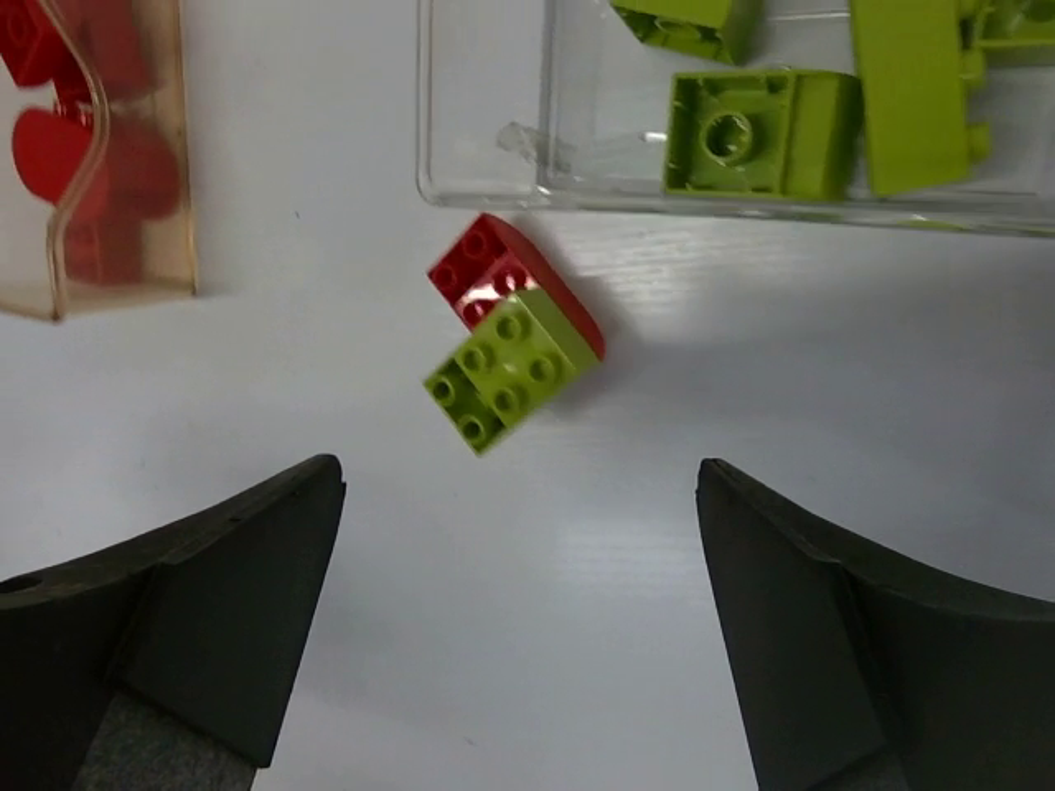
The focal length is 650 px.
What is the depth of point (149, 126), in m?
0.27
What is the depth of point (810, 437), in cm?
20.3
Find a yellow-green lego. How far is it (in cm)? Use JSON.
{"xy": [525, 353], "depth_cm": 19.5}
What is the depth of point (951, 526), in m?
0.19
